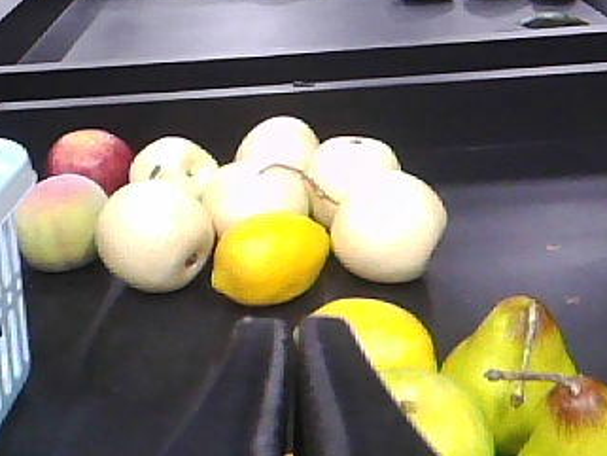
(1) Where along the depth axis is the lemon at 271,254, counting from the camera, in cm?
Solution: 64.6 centimeters
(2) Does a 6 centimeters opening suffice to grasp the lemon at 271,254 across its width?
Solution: No
